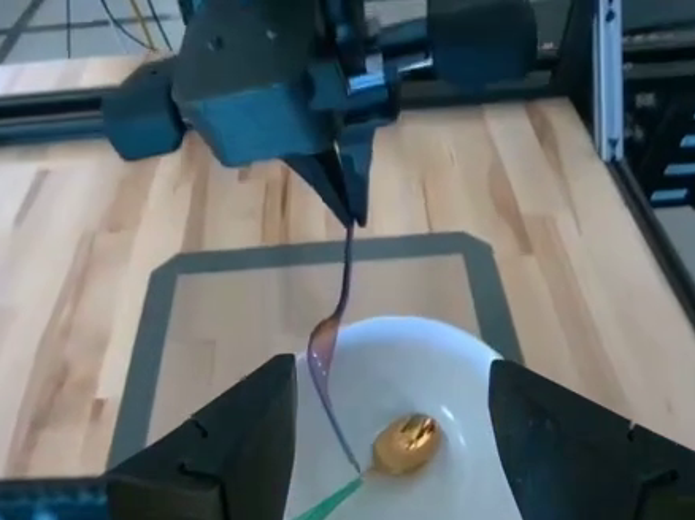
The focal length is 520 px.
left or right of the jaws: the green strip at <314, 516>
(1) left
(2) right
(1)

How far past the fingertips, in the pointing direction, is the green strip at <314, 516>?
(1) 32.4 cm
(2) 10.5 cm
(3) 18.4 cm
(4) 57.0 cm
(2)

wrist view, how much up or down to line the jaws with the green strip at <314, 516>?
(1) up 13.7 cm
(2) down 13.7 cm
(2)

